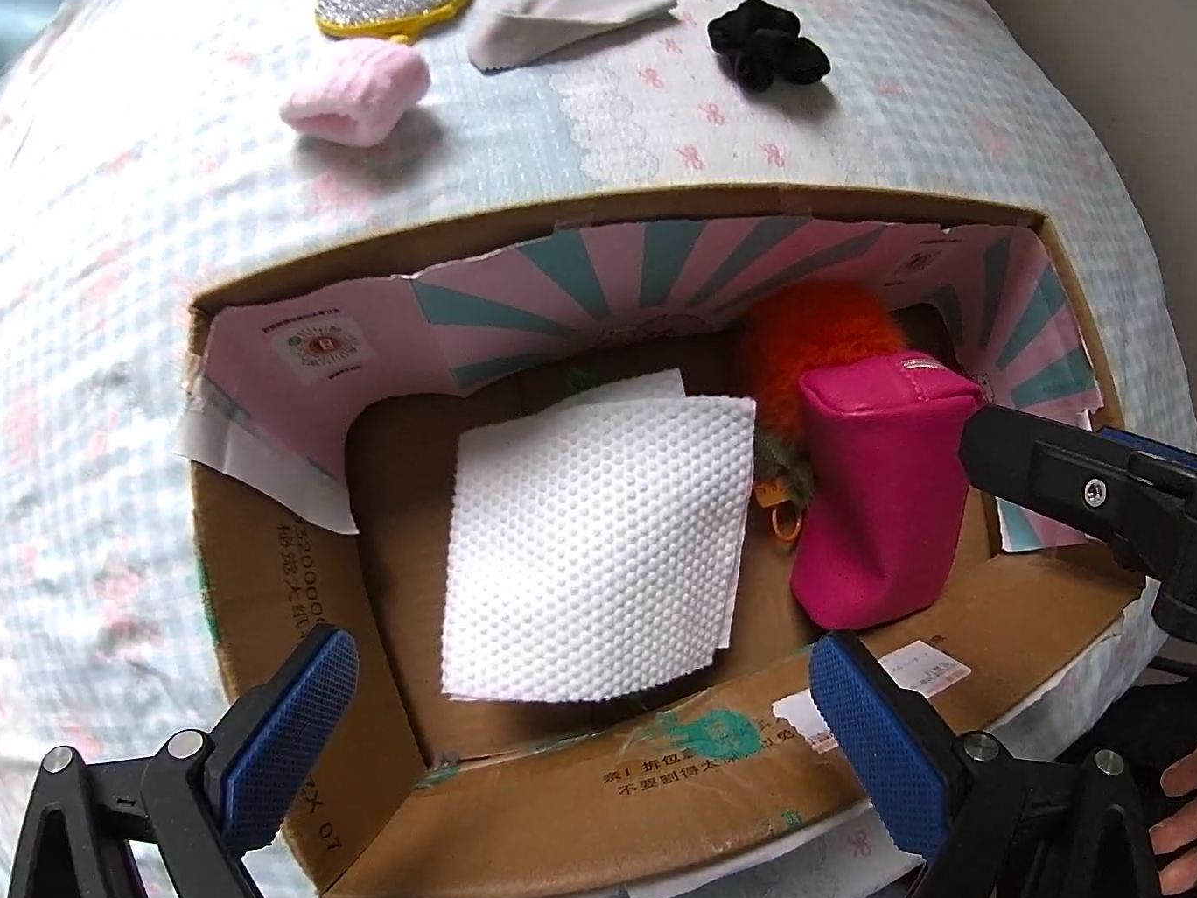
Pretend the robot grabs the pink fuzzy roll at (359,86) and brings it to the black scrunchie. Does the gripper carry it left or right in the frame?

right

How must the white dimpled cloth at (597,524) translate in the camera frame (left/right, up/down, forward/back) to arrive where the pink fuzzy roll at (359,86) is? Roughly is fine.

left: 10 cm, up: 19 cm, forward: 1 cm

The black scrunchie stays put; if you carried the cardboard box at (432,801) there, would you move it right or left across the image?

right

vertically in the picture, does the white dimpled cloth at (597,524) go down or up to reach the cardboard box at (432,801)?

down

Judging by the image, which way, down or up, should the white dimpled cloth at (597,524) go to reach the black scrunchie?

up

